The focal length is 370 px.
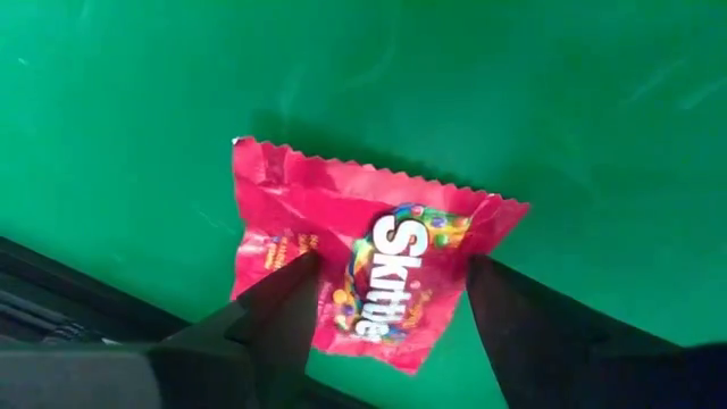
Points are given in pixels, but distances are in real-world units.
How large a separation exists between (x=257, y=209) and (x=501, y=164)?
0.206 feet

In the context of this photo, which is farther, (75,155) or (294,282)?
(75,155)

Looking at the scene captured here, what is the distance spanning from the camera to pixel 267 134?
0.304 ft

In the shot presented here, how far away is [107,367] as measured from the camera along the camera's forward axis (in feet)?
0.115

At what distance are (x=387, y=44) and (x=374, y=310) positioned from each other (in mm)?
73

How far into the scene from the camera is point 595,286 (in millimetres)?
113

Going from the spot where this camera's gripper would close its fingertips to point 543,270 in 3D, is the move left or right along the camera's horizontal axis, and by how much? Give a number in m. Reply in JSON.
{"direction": "right", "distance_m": 0.044}

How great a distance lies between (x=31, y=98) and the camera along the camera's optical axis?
0.315 feet

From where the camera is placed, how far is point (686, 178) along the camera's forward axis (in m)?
0.084

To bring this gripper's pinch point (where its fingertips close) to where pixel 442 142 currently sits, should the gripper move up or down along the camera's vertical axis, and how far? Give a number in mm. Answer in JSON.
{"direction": "up", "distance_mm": 34}

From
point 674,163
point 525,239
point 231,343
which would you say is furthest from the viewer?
point 525,239

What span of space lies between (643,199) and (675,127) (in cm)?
2.0

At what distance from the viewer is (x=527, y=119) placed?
0.080 m

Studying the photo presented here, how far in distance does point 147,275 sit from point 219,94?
9.7cm

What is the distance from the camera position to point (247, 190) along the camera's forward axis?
0.306 ft

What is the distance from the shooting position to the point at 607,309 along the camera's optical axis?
120 millimetres

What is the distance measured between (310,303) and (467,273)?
0.046 metres

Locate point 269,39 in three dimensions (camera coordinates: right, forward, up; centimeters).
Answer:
(-2.0, 7.7, 3.5)

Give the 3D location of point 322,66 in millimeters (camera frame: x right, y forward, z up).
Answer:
(-9, 79, 30)

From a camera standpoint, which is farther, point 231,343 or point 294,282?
point 294,282

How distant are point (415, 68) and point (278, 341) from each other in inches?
2.39

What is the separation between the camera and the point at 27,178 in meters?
0.118

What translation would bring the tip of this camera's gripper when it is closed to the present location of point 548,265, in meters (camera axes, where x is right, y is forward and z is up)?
(0.045, 0.000, 0.002)

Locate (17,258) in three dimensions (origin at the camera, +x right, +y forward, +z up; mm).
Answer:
(-141, 147, -20)

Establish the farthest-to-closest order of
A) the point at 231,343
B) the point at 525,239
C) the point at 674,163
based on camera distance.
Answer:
1. the point at 525,239
2. the point at 674,163
3. the point at 231,343

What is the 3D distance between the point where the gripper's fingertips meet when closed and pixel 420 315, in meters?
0.016
